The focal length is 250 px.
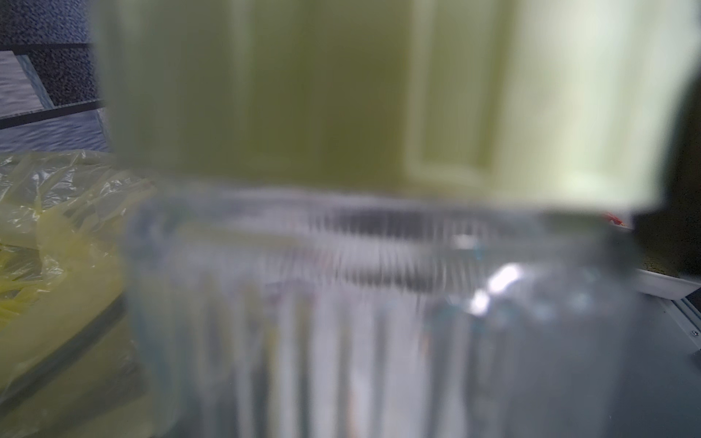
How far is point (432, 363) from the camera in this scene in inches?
3.33

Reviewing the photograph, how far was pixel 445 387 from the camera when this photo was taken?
0.073 m

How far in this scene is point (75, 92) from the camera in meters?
0.465

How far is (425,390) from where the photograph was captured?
0.135 metres

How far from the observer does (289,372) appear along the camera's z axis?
151 mm

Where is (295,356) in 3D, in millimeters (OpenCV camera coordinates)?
(-36, 80, 150)

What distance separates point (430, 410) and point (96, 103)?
74.3 cm

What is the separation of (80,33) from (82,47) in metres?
0.021

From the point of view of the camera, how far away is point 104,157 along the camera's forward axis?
8.44 inches

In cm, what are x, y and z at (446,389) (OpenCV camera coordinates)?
(2.7, 4.7, 7.2)

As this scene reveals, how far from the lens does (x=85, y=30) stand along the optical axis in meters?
0.460

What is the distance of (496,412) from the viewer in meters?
0.123

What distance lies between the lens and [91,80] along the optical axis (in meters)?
0.484

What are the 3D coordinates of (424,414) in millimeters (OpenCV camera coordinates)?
(31, 82, 110)
